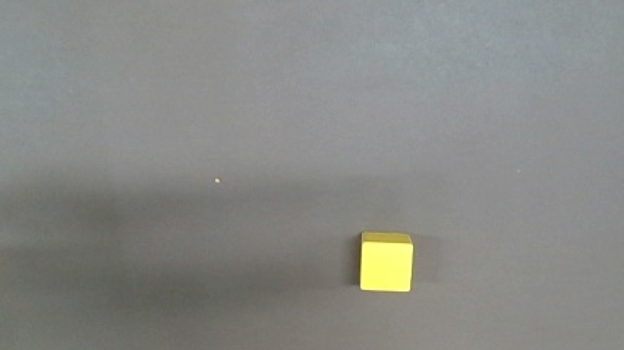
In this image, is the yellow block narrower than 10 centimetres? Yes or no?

yes

